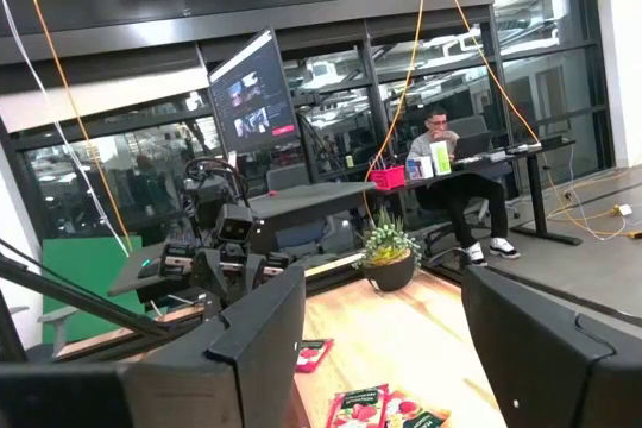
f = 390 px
I need to move sideways to line up with the red strawberry sachet at <356, 411>, and the move is 1 cm to the left.
The along-axis distance from the fingertips to the red strawberry sachet at <356, 411> works out to 20 cm.
The up/down move of the end effector in its own frame that lines it up with the red strawberry sachet at <356, 411> is 27 cm down.
